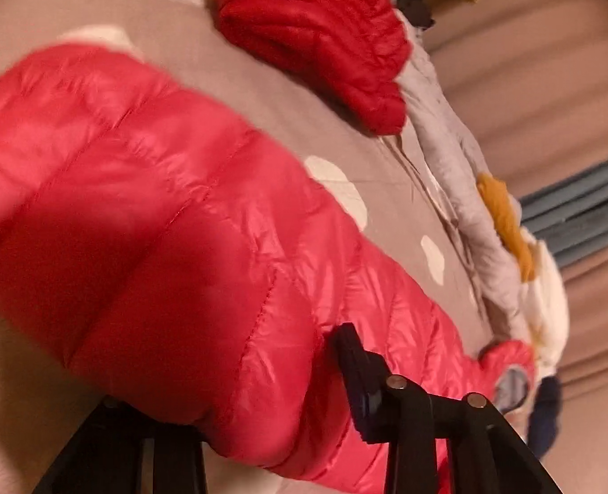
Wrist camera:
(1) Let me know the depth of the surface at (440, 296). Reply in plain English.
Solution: 0.31 m from the camera.
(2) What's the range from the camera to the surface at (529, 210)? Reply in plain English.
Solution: Maybe 0.96 m.
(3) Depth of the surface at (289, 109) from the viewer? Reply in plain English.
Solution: 0.20 m, roughly.
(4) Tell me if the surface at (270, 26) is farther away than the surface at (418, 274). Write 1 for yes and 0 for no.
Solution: 0
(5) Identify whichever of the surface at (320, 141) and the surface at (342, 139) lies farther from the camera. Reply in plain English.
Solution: Probably the surface at (342, 139).
